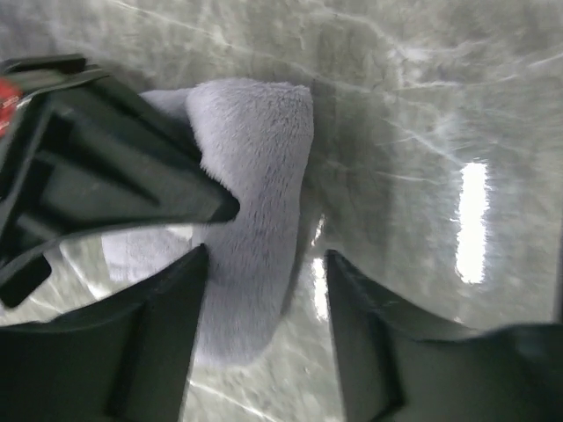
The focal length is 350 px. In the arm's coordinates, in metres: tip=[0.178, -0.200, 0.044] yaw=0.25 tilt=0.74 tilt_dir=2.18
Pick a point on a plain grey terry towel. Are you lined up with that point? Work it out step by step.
Plain grey terry towel: pixel (252, 127)
Going straight down, the gripper lands at: (270, 250)
Gap right in the image ≈ -0.006 m
Gap up in the image ≈ 0.054 m
Image right, in the arm's axes = (cos(yaw), sin(yaw)) = (cos(0.25), sin(0.25)) = (0.969, 0.247)
Image up, in the arm's axes = (-sin(yaw), cos(yaw)) = (-0.247, 0.969)
Move = gap right * image right + gap up * image up = -0.006 * (0.969, 0.247) + 0.054 * (-0.247, 0.969) = (-0.019, 0.051) m
New position = tip + move = (0.178, -0.200) + (-0.019, 0.051) = (0.159, -0.149) m
Distance to move = sqrt((-0.019)^2 + 0.051^2) = 0.054 m
Lined up (within 0.02 m)? 0.054 >= 0.02, so no
